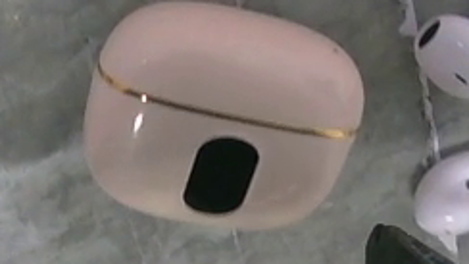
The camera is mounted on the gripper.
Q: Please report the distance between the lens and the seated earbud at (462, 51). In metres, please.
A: Maybe 0.151 metres.
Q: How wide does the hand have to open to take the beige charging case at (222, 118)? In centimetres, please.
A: Best guess: 5.2 centimetres.
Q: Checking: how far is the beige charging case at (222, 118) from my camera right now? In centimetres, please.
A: Somewhere near 14.0 centimetres.
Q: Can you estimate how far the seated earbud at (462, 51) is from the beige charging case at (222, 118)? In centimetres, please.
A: Roughly 5.2 centimetres.
